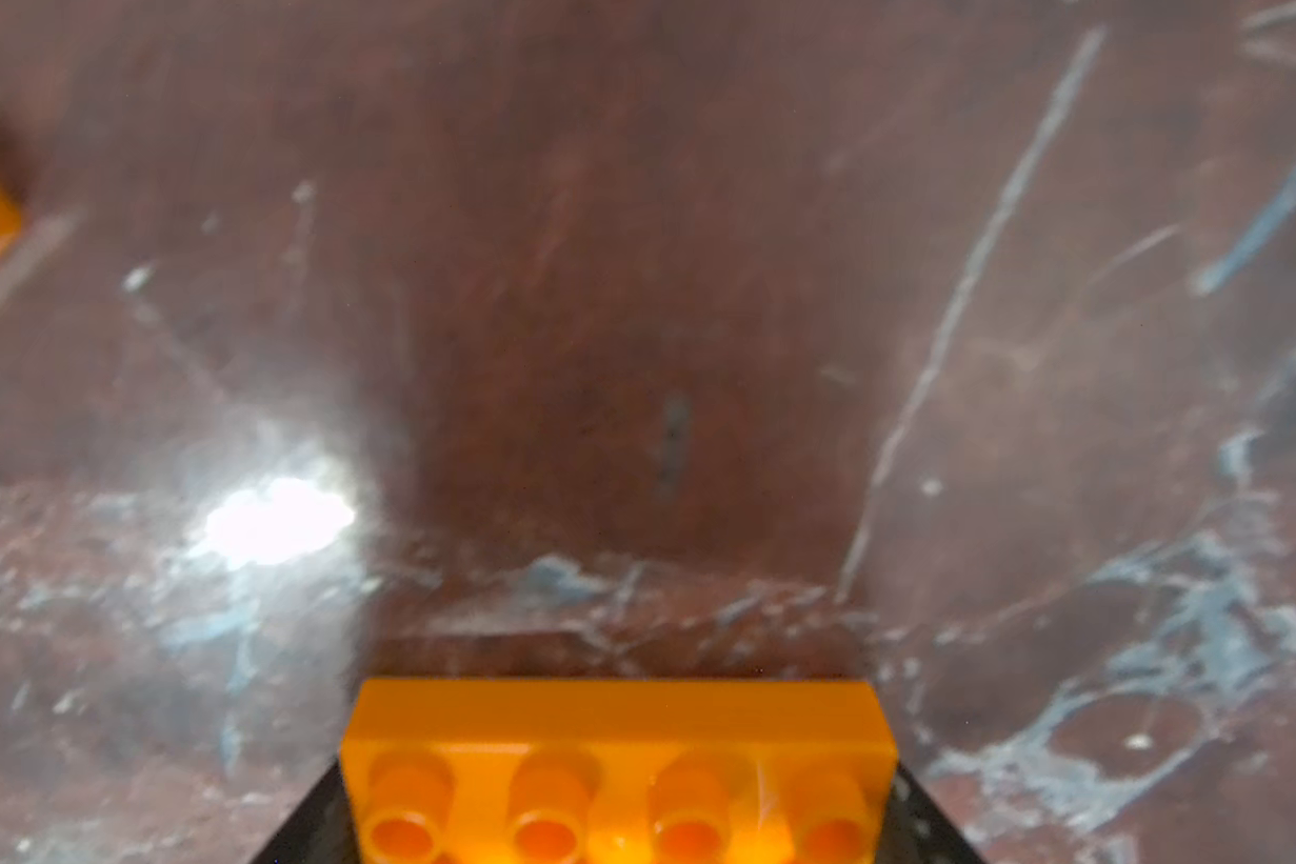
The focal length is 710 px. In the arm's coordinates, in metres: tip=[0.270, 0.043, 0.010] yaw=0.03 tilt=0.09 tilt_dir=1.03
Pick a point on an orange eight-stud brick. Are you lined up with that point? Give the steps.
Orange eight-stud brick: pixel (619, 840)
Spot straight below the gripper: (615, 789)
Offset right in the picture: about 0.000 m
Offset up in the picture: about 0.004 m
Picture right, in the arm's axes = (cos(yaw), sin(yaw)) = (cos(0.03), sin(0.03)) = (1.000, 0.030)
Picture up, in the arm's axes = (-sin(yaw), cos(yaw)) = (-0.030, 1.000)
Move = offset right * picture right + offset up * picture up = 0.000 * (1.000, 0.030) + 0.004 * (-0.030, 1.000) = (0.000, 0.004) m
Target = tip + move = (0.270, 0.043) + (0.000, 0.004) = (0.270, 0.047) m
Distance to move = sqrt(0.000^2 + 0.004^2) = 0.004 m
Lined up (within 0.02 m)? 0.004 < 0.02, so yes
